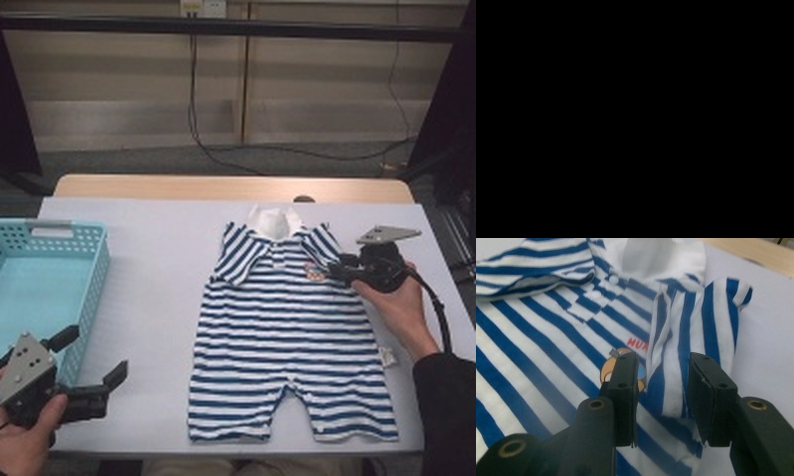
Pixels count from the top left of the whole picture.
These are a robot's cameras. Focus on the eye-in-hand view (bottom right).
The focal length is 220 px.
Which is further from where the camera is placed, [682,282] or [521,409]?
[682,282]

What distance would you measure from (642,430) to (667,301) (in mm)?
102

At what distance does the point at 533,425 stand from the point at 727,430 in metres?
0.108

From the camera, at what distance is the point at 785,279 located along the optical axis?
0.207 metres

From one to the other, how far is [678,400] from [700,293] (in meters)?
0.090

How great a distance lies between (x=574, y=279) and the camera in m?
0.190

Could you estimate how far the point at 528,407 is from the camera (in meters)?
0.134

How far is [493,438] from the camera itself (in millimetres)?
125

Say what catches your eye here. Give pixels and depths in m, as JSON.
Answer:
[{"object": "folded-in sleeve", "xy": [692, 332], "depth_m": 0.151}]

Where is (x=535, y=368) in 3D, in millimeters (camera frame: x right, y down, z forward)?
(-67, 8, 150)

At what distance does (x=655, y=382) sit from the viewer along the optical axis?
0.455 feet

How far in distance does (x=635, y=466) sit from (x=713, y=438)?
0.194ft

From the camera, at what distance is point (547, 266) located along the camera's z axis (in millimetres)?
208

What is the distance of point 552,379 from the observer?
0.475 ft

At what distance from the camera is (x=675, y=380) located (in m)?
0.130

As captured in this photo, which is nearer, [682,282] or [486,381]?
[486,381]

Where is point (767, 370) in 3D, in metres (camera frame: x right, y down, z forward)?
(0.093, 0.009, 0.147)

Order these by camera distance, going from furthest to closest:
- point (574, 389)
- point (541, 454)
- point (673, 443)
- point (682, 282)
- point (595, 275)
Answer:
point (595, 275) → point (682, 282) → point (574, 389) → point (673, 443) → point (541, 454)
